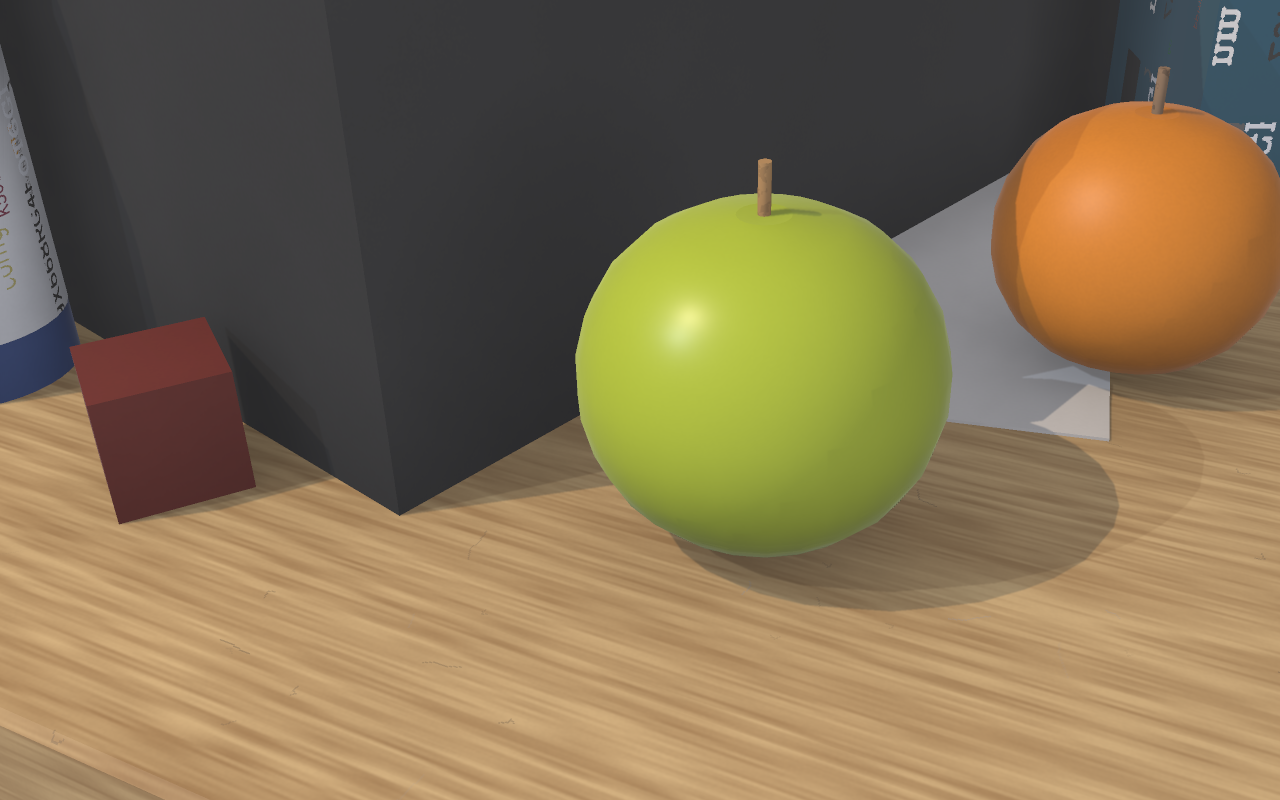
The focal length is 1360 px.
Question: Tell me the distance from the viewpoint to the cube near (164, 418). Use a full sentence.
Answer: The range from the camera to the cube near (164, 418) is 28.1 cm.

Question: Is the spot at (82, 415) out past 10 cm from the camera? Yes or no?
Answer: Yes

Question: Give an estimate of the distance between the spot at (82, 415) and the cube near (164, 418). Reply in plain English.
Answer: Straight-line distance, the spot at (82, 415) to the cube near (164, 418): 5.8 cm.

